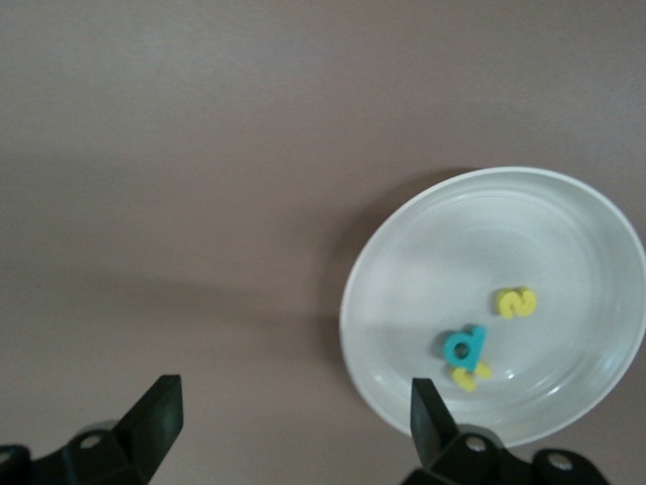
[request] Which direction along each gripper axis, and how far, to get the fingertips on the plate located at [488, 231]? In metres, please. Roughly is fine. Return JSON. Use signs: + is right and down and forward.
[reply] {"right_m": 0.12, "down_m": -0.06, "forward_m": 0.10}
